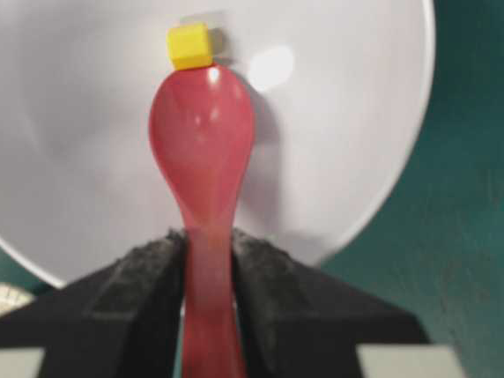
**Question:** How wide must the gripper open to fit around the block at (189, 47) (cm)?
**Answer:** 1.6 cm.

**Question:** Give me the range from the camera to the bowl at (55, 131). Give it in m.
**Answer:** 0.209 m.

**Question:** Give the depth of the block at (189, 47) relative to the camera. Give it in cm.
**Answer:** 19.9 cm.

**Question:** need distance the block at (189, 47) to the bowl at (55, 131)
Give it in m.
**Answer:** 0.058 m.

